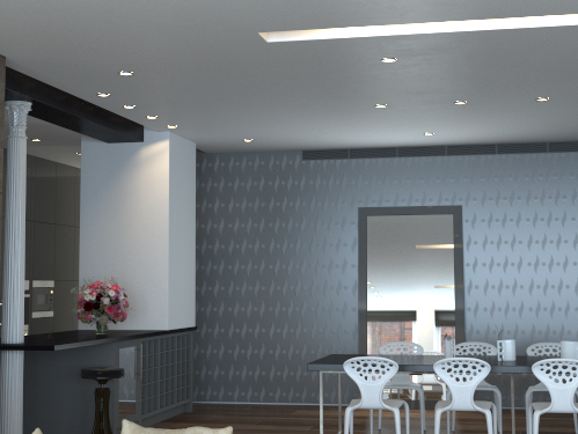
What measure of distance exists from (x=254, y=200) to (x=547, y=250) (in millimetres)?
3460

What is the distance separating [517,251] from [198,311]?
3821 millimetres

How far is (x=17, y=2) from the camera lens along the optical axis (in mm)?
5812

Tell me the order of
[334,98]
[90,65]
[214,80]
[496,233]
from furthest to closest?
[496,233], [334,98], [214,80], [90,65]

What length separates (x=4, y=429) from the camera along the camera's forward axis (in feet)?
26.8

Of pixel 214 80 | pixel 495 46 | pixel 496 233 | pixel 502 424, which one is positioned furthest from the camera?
pixel 496 233

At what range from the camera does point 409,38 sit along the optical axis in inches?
265

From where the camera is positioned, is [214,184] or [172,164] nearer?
[172,164]

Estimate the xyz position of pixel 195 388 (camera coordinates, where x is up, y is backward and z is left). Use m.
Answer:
(-2.04, -12.36, 1.12)

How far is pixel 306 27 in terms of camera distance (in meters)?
6.40

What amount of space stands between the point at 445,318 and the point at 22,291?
5.18 m

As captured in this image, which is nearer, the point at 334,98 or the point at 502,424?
the point at 334,98

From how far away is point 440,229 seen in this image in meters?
11.8

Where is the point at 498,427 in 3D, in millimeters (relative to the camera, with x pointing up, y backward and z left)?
(-1982, -9763, -1975)

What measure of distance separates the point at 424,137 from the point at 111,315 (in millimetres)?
3928

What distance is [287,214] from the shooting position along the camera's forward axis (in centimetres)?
1226

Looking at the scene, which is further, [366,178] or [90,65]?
[366,178]

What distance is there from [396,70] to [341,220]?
4.56m

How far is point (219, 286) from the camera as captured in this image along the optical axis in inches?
487

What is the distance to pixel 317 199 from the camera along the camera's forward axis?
40.0 ft

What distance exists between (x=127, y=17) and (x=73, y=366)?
4187 mm

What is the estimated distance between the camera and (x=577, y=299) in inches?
453

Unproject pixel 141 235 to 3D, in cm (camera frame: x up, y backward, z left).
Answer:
(-19, -1070, 153)
